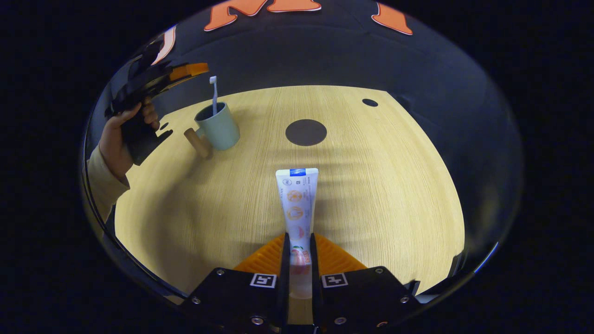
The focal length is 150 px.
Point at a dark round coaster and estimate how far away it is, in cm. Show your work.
Pixel: (306, 132)
Edges: (285, 132), (326, 132)
Apparent span = 326 - 285 = 41 px
Physical span ≈ 9.5 cm
Depth = focal length · physical span / apparent span = 150 · 9.5 / 41 = 34.8 cm
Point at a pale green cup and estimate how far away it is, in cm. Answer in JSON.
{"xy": [218, 126], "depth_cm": 26.5}
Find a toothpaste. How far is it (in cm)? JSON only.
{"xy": [297, 199], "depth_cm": 11.2}
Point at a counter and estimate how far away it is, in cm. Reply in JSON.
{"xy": [380, 185], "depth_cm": 24.2}
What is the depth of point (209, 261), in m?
0.175
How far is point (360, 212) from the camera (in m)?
0.218
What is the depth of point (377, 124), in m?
0.341
